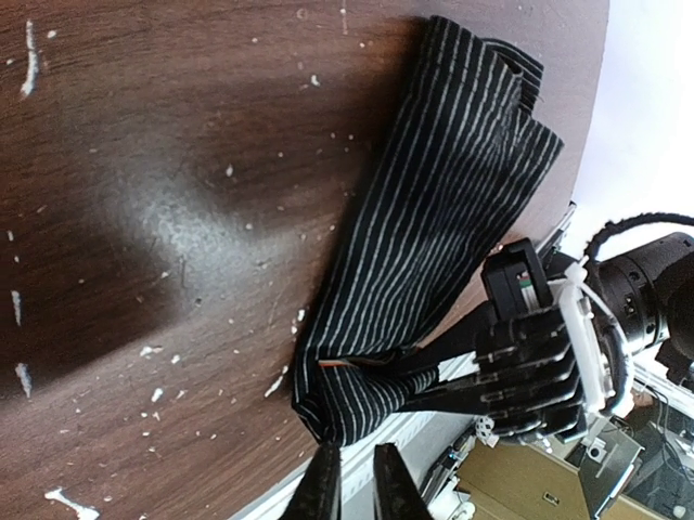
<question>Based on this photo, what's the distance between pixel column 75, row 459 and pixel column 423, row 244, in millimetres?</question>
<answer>170 mm</answer>
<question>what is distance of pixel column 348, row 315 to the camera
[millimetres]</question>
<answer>159 mm</answer>
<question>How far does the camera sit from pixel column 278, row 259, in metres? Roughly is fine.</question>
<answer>0.13 m</answer>
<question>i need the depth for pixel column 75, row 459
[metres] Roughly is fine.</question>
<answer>0.09 m</answer>
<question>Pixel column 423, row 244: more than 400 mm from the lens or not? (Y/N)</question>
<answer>N</answer>
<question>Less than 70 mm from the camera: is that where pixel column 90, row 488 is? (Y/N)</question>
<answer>N</answer>
